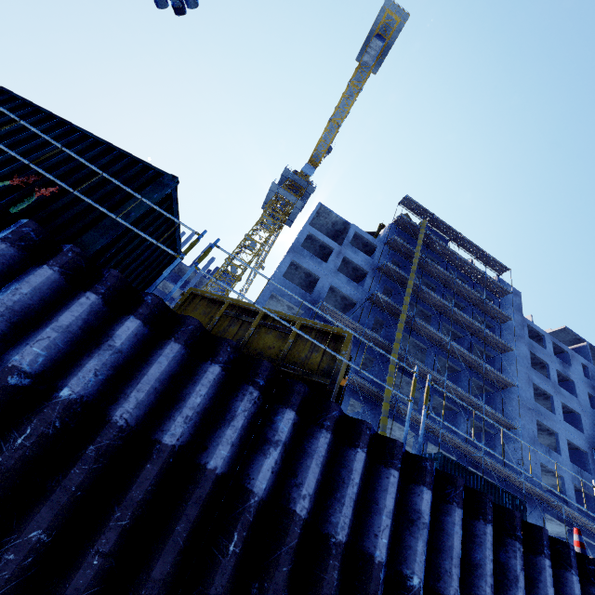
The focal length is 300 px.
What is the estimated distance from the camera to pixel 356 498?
10.9ft

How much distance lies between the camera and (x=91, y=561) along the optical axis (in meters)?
2.29

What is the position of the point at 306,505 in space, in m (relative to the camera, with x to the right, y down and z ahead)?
(0.09, 2.13, 3.05)

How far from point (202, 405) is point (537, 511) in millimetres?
33122

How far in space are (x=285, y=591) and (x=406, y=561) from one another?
141 centimetres

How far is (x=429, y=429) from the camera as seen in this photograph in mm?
22453

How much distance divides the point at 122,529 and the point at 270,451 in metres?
1.38

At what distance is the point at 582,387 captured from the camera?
34.3 metres

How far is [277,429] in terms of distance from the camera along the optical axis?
130 inches

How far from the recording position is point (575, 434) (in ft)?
98.6

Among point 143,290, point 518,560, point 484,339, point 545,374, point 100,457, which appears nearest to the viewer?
point 100,457

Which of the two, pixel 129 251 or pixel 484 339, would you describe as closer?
pixel 129 251

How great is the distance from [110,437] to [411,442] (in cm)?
2755

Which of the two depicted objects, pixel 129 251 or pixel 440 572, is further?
pixel 129 251

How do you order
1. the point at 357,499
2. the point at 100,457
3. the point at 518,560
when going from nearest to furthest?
the point at 100,457 < the point at 357,499 < the point at 518,560

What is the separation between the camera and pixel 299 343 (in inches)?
213

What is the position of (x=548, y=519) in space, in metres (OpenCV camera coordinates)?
(21.99, 19.39, 26.02)

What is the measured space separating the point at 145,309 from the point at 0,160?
4052mm

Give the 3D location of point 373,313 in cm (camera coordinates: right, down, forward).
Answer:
(673, 144, 2642)

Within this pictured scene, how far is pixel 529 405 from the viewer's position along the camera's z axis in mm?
29203

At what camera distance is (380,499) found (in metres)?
3.43

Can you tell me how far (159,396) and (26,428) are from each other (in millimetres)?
1025

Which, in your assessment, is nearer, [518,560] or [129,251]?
[518,560]
